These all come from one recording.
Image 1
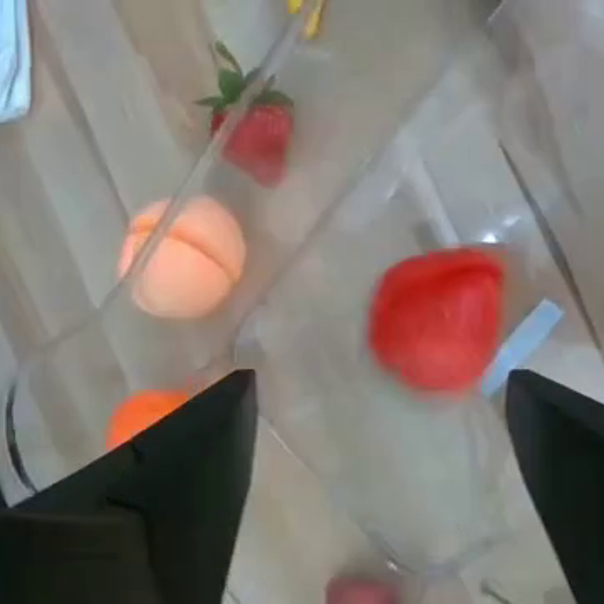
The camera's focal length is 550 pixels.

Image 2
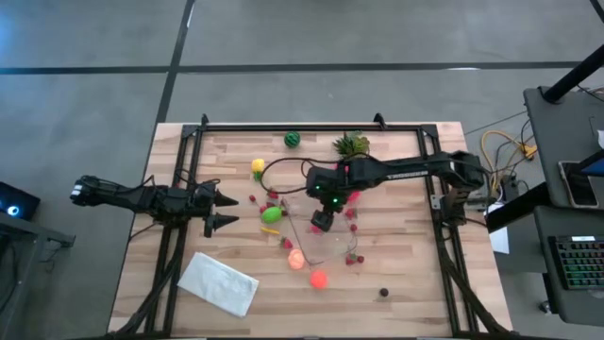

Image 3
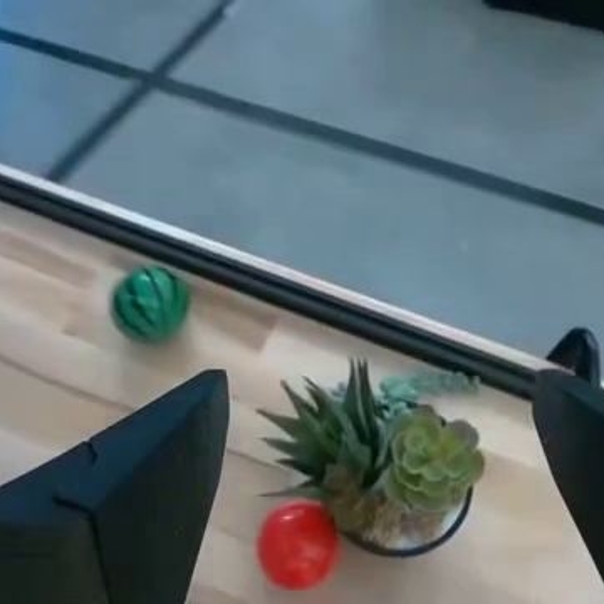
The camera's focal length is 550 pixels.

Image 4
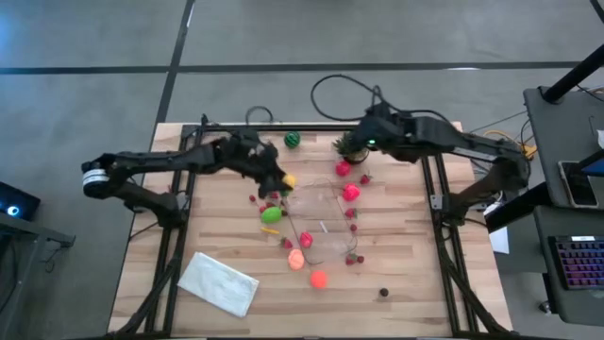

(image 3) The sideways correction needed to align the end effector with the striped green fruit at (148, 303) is 16.3 cm left.
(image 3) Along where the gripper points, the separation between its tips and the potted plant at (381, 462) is 18.0 cm.
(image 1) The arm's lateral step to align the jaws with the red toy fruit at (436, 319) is 2.0 cm right.
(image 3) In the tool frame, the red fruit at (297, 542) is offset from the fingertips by 4.1 cm left, 21.0 cm down and 17.5 cm forward.
